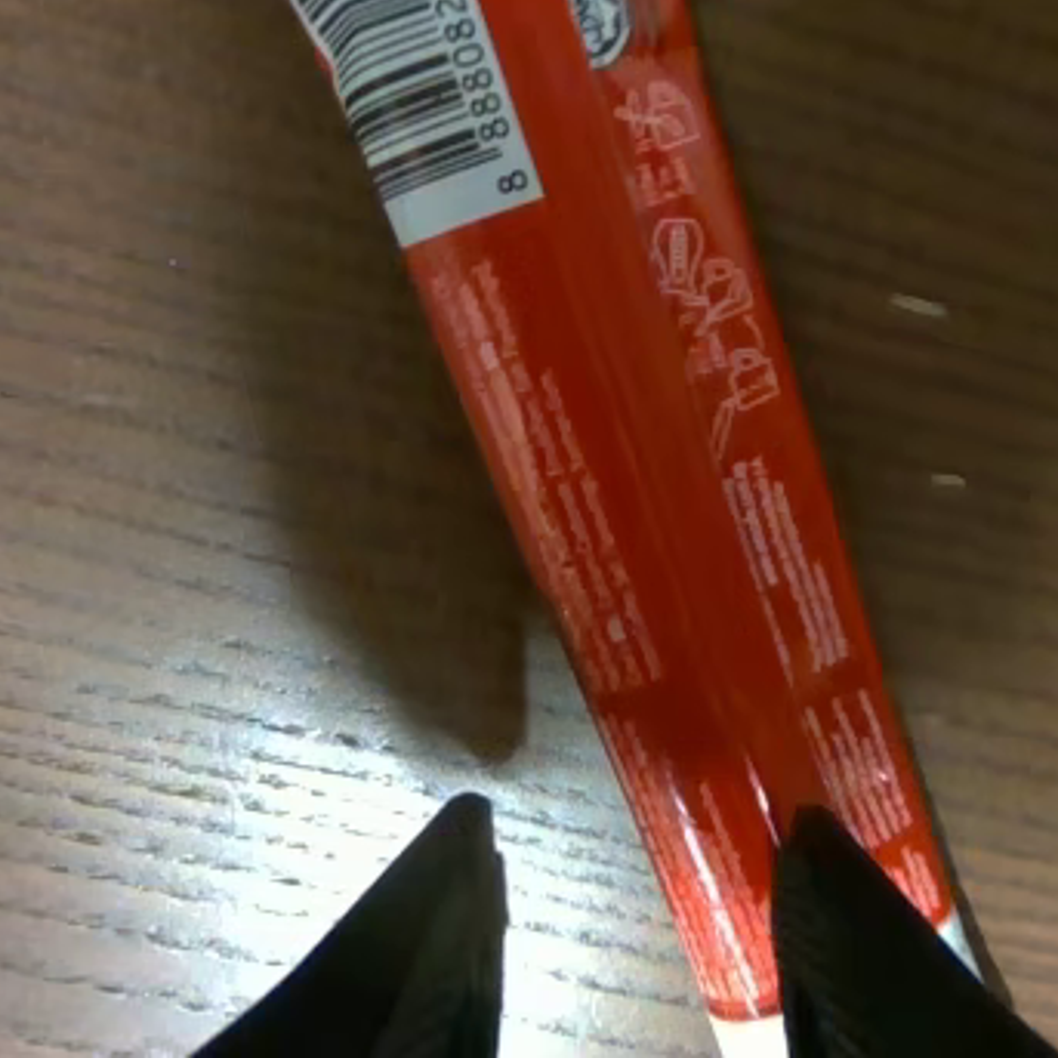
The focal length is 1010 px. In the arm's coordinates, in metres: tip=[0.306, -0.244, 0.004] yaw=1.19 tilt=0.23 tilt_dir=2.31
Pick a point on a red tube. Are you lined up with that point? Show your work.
Red tube: at (636, 476)
Spot straight below the gripper: (630, 837)
Offset right in the image: about 0.000 m
Offset up in the image: about 0.038 m
Image right, in the arm's axes = (cos(yaw), sin(yaw)) = (cos(1.19), sin(1.19)) = (0.372, 0.928)
Image up, in the arm's axes = (-sin(yaw), cos(yaw)) = (-0.928, 0.372)
Move = offset right * image right + offset up * image up = 0.000 * (0.372, 0.928) + 0.038 * (-0.928, 0.372) = (-0.035, 0.014) m
New position = tip + move = (0.306, -0.244) + (-0.035, 0.014) = (0.271, -0.230) m
Distance to move = sqrt((-0.035)^2 + 0.014^2) = 0.038 m
Lined up (within 0.02 m)? 0.038 >= 0.02, so no
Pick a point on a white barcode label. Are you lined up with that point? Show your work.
White barcode label: at (405, 60)
Spot straight below the gripper: (630, 837)
Offset right in the image: about -0.019 m
Offset up in the image: about 0.071 m
Image right, in the arm's axes = (cos(yaw), sin(yaw)) = (cos(1.19), sin(1.19)) = (0.372, 0.928)
Image up, in the arm's axes = (-sin(yaw), cos(yaw)) = (-0.928, 0.372)
Move = offset right * image right + offset up * image up = -0.019 * (0.372, 0.928) + 0.071 * (-0.928, 0.372) = (-0.073, 0.009) m
New position = tip + move = (0.306, -0.244) + (-0.073, 0.009) = (0.233, -0.235) m
Distance to move = sqrt((-0.073)^2 + 0.009^2) = 0.074 m
Lined up (within 0.02 m)? 0.074 >= 0.02, so no
